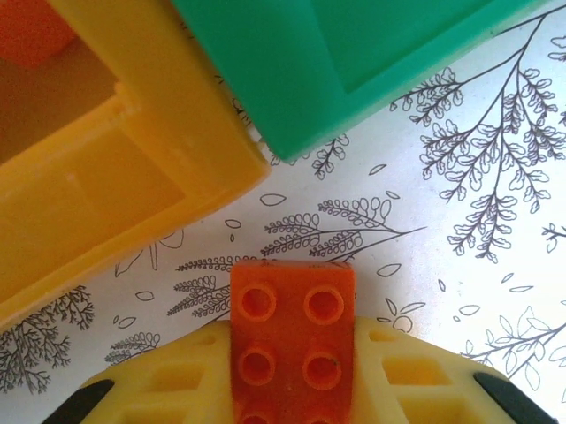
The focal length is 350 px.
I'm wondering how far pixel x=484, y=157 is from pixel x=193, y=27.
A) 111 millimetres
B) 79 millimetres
B)
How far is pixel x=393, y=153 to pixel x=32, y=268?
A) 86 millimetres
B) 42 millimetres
A)
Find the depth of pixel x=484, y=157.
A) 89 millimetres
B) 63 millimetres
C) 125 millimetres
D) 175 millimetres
A)
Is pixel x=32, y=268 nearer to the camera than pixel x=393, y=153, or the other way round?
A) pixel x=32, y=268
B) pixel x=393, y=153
A)
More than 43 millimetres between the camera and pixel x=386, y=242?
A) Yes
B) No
A)
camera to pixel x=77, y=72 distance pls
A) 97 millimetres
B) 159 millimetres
A)
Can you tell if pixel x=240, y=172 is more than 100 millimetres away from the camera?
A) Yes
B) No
B)
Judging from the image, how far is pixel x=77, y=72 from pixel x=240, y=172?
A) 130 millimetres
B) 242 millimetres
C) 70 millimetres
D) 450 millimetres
C)
